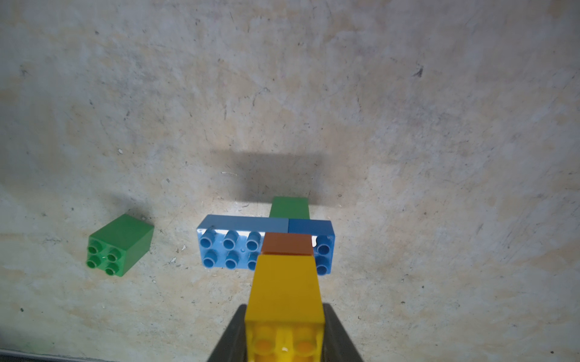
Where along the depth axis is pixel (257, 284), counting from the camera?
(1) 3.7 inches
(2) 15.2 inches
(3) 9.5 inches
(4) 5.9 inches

(1)

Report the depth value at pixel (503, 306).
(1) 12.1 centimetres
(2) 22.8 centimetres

(2)

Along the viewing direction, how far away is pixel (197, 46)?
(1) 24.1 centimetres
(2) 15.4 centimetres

(2)

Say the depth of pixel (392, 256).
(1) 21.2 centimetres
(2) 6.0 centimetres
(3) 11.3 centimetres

(1)

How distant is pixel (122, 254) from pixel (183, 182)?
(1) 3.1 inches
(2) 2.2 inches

(1)

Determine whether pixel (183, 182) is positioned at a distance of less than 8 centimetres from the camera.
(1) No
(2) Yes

(1)

